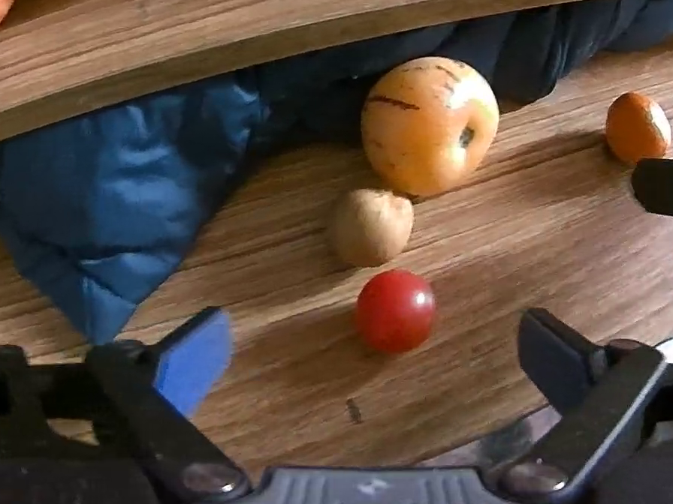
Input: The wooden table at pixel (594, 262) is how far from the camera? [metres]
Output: 0.187 m.
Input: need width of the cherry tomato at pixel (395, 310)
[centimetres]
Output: 2.3 cm.
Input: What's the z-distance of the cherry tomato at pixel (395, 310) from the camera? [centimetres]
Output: 15.5 cm.
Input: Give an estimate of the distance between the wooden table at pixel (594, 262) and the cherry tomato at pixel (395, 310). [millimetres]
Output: 80 mm.
